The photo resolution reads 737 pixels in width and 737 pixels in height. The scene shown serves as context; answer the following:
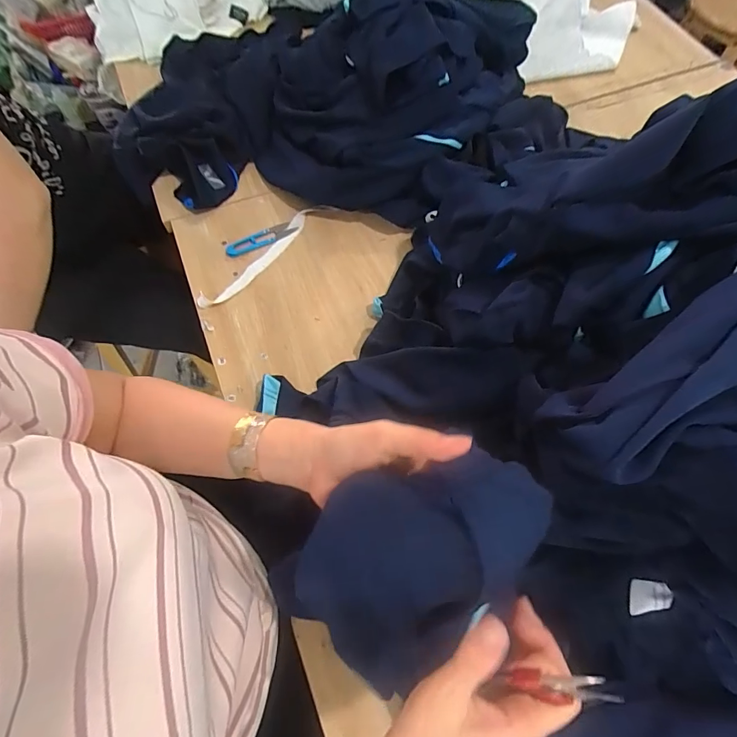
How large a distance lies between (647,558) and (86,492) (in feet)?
1.370

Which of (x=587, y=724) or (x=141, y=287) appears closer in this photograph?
(x=587, y=724)

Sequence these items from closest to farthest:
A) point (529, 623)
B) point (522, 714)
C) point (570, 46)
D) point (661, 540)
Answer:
point (522, 714) → point (529, 623) → point (661, 540) → point (570, 46)

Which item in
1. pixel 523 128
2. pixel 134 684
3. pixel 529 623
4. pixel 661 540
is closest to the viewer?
pixel 134 684

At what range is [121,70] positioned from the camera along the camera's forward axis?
34.74 inches

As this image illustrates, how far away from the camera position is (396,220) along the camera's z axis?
0.705 m

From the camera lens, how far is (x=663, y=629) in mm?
351

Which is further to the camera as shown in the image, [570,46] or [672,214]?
[570,46]

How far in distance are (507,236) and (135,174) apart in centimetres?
63.9

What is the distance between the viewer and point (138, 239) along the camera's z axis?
79.0cm

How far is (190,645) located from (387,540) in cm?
12.7

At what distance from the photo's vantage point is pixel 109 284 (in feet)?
2.621

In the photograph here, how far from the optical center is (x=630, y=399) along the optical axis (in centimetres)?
29.4

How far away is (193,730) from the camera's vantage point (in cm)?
22.3

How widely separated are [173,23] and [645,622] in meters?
1.166

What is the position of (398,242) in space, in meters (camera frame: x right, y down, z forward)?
(0.050, -0.208, 0.713)

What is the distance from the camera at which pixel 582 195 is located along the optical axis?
374 millimetres

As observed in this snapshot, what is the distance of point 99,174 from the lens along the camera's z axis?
0.749m

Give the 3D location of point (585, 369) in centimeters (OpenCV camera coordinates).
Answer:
(20.1, 0.1, 39.8)

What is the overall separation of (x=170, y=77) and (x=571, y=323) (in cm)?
81.6

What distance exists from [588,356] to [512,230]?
0.161 metres

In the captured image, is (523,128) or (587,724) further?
(523,128)

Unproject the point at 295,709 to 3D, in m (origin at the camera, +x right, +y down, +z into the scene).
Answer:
(-0.076, 0.356, 0.448)
